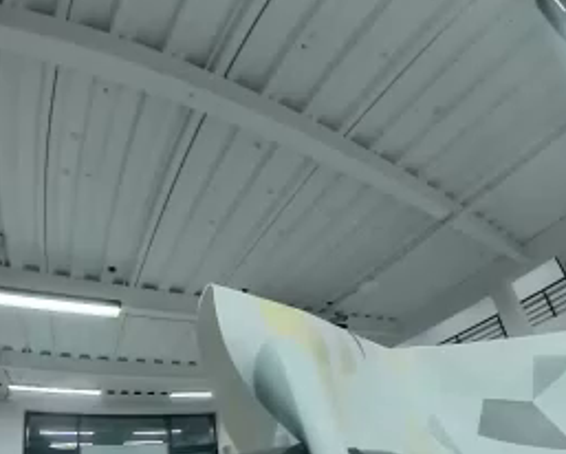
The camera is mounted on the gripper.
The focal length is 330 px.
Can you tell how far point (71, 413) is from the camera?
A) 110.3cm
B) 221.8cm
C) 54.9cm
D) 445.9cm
D
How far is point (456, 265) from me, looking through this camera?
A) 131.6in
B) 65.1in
A
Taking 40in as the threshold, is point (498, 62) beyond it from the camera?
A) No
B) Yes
B
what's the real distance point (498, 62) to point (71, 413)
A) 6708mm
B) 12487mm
A
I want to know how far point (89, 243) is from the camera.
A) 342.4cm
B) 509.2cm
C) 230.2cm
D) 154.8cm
C
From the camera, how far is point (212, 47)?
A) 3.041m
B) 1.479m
B
